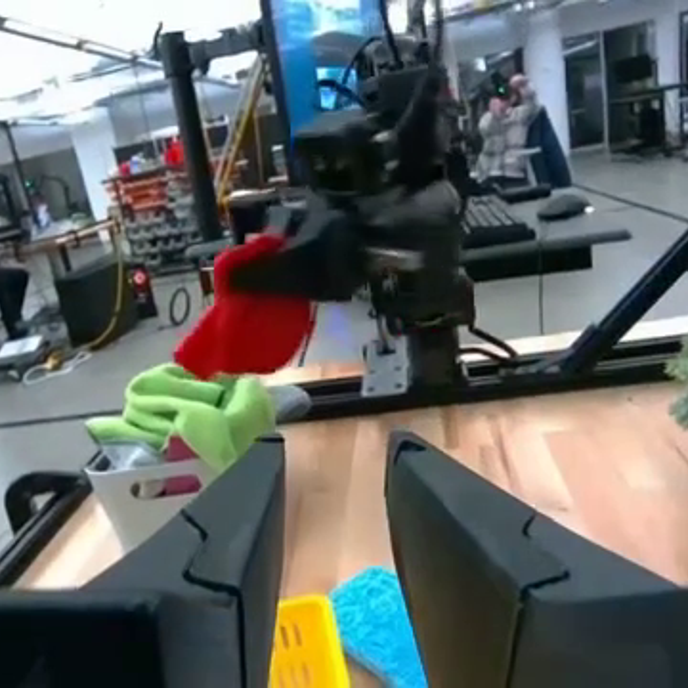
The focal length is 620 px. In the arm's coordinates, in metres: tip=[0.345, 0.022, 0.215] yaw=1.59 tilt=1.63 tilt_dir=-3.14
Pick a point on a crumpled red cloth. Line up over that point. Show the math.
Crumpled red cloth: pixel (243, 322)
Where the gripper would land: below the image
Offset right in the image ≈ -0.043 m
Offset up in the image ≈ 0.284 m
Image right, in the arm's axes = (cos(yaw), sin(yaw)) = (cos(1.59), sin(1.59)) = (-0.019, 1.000)
Image up, in the arm's axes = (-sin(yaw), cos(yaw)) = (-1.000, -0.019)
Move = offset right × image right + offset up × image up = -0.043 × (-0.019, 1.000) + 0.284 × (-1.000, -0.019) = (-0.283, -0.048) m
Target = tip + move = (0.345, 0.022) + (-0.283, -0.048) = (0.062, -0.026) m
Distance to move = √((-0.283)² + (-0.048)²) = 0.287 m
Lined up before the move (within 0.02 m)? 0.287 ≥ 0.02, so no
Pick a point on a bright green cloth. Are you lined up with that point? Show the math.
Bright green cloth: pixel (192, 413)
Where the gripper would land: below the image
Offset right in the image ≈ -0.101 m
Offset up in the image ≈ 0.328 m
Image right, in the arm's axes = (cos(yaw), sin(yaw)) = (cos(1.59), sin(1.59)) = (-0.019, 1.000)
Image up, in the arm's axes = (-sin(yaw), cos(yaw)) = (-1.000, -0.019)
Move = offset right × image right + offset up × image up = -0.101 × (-0.019, 1.000) + 0.328 × (-1.000, -0.019) = (-0.326, -0.107) m
Target = tip + move = (0.345, 0.022) + (-0.326, -0.107) = (0.019, -0.085) m
Distance to move = √((-0.326)² + (-0.107)²) = 0.343 m
Lined up (within 0.02 m)? 0.343 ≥ 0.02, so no
